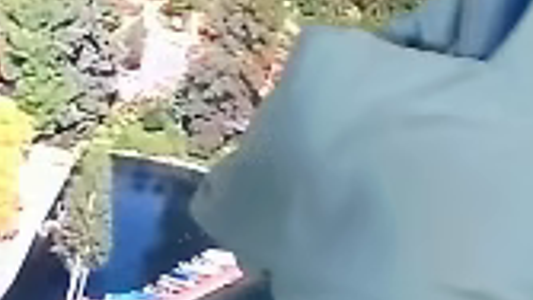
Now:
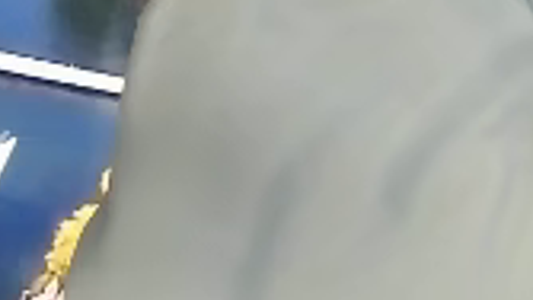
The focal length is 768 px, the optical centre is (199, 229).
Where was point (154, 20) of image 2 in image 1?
out of view
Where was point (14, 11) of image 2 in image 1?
out of view
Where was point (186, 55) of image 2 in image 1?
out of view
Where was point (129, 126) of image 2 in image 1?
out of view
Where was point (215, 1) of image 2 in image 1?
out of view
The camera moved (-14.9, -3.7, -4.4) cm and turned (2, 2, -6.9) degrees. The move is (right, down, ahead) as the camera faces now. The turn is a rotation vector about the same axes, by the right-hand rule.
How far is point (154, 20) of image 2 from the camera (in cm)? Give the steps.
Same point in image 1: out of view, so can't triangulate
Depth by eye ≈ 32.7 cm
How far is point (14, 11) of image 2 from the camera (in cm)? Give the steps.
Same point in image 1: out of view, so can't triangulate
Depth by eye ≈ 31.5 cm
